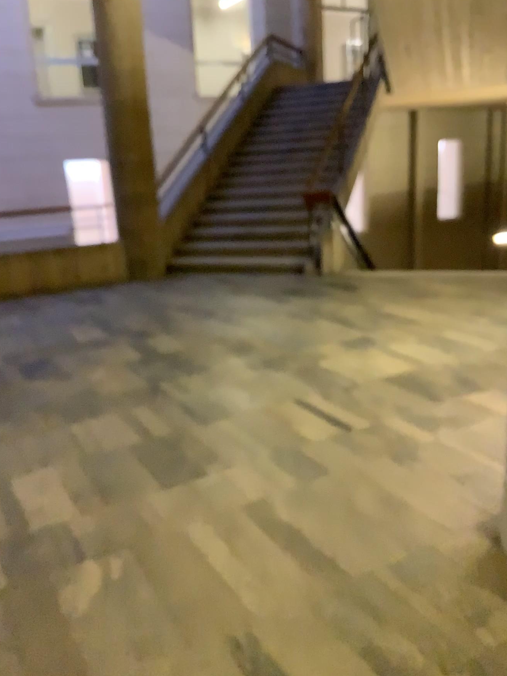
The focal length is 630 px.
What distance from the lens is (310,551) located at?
7.28 ft

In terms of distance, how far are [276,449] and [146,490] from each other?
0.65 m

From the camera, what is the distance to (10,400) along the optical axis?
12.4 ft

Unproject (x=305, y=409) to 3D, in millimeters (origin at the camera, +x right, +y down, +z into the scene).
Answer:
(281, 390, 3433)

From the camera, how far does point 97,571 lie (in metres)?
2.15

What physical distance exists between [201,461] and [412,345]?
211cm

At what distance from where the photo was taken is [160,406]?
11.7ft

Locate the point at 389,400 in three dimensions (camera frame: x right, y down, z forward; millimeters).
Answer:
(751, 349, 3499)

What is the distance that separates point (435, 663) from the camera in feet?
5.61

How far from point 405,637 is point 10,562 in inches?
53.8

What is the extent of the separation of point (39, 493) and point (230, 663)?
51.3 inches

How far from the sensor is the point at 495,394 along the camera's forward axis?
11.5ft

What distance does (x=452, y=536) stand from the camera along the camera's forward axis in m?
2.26

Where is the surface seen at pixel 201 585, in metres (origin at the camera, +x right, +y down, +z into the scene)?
(-0.17, 0.81, 2.06)

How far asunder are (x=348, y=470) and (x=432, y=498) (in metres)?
0.40

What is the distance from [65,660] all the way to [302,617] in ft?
2.27

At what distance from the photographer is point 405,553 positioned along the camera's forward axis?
85.6 inches

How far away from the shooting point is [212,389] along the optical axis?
3.79m
